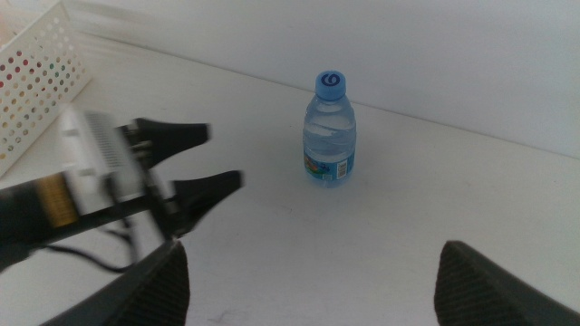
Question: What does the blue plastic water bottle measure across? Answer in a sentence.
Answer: The true width of the blue plastic water bottle is 5.9 centimeters.

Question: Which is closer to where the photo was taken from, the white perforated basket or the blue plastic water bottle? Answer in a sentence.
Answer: The white perforated basket and the blue plastic water bottle differ in depth, and the closer of them is the blue plastic water bottle.

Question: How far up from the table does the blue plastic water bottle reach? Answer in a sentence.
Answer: In this pose, the height of the blue plastic water bottle is 16.8 centimeters.

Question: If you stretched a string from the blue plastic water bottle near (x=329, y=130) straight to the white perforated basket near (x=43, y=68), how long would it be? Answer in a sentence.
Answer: A string stretched from the blue plastic water bottle near (x=329, y=130) to the white perforated basket near (x=43, y=68) would measure 42.2 centimeters.

